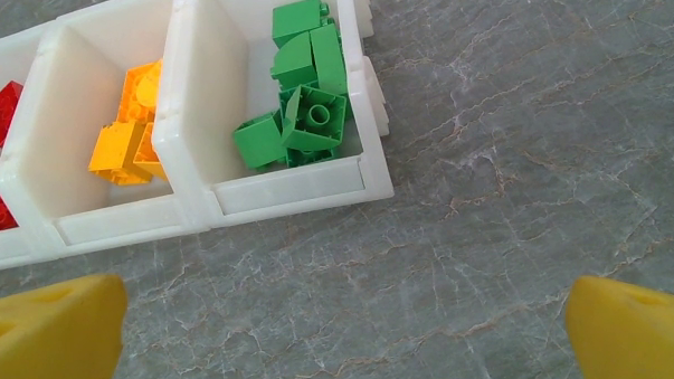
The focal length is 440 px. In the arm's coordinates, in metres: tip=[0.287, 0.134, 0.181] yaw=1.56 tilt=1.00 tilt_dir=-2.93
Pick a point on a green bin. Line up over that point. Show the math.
Green bin: at (298, 192)
Where the gripper would land: (449, 345)
Gap right in the image ≈ -0.075 m
Gap up in the image ≈ 0.081 m
Image right, in the arm's axes = (cos(yaw), sin(yaw)) = (cos(1.56), sin(1.56)) = (0.011, 1.000)
Image up, in the arm's axes = (-sin(yaw), cos(yaw)) = (-1.000, 0.011)
Move = gap right × image right + gap up × image up = -0.075 × (0.011, 1.000) + 0.081 × (-1.000, 0.011) = (-0.082, -0.074) m
Goal = tip + move = (0.287, 0.134) + (-0.082, -0.074) = (0.205, 0.060) m
Distance to move = √((-0.082)² + (-0.074)²) = 0.110 m
Lined up before moving (within 0.02 m)? 0.110 ≥ 0.02, so no
